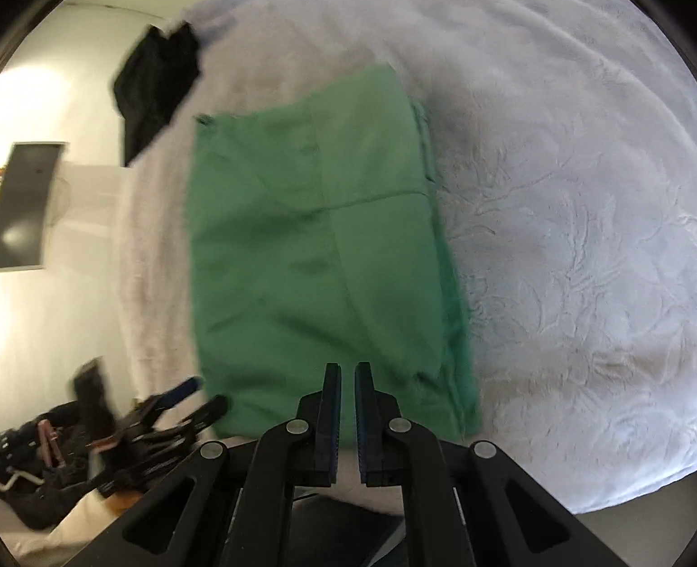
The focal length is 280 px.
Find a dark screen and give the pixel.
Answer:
(23, 206)

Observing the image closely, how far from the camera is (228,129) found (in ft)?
0.777

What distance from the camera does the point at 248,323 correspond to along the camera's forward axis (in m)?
0.210

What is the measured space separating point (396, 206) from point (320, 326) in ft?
0.295

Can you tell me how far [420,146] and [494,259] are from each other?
0.081 meters

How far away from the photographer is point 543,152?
0.134m

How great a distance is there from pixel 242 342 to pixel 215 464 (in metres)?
0.162

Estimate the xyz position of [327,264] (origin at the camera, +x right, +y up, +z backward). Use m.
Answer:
(-0.013, 0.012, -0.176)

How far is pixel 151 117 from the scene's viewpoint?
1.476 feet

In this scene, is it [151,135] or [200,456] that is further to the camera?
[151,135]

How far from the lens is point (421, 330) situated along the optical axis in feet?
0.467

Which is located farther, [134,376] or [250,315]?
[134,376]

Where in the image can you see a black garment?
[154, 93]

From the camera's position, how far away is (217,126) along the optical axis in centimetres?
24.4

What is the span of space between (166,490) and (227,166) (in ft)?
0.824

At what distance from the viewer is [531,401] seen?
0.435 ft

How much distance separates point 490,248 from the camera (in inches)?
6.19

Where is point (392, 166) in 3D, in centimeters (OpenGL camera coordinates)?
(2.6, 6.9, -15.4)
